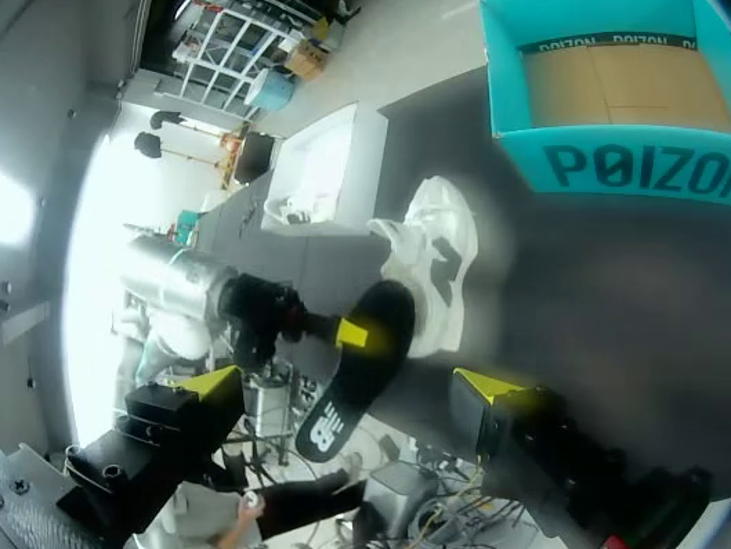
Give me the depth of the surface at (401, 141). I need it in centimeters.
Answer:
about 58.5 cm
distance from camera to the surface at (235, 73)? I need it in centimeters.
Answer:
about 301.0 cm
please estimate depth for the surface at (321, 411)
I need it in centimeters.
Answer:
about 31.5 cm
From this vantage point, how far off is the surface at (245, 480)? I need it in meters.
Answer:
about 1.959 m
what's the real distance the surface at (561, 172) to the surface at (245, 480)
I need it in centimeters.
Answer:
about 288.5 cm
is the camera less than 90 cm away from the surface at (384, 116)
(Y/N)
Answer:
Y
